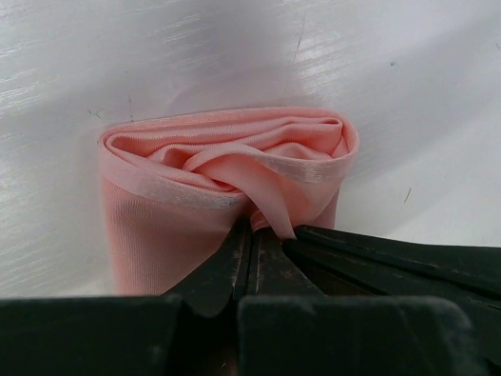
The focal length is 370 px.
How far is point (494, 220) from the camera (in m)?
0.258
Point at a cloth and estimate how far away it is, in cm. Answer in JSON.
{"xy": [183, 176], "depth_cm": 12.0}
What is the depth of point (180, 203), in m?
0.123
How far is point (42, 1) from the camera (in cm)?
8.8
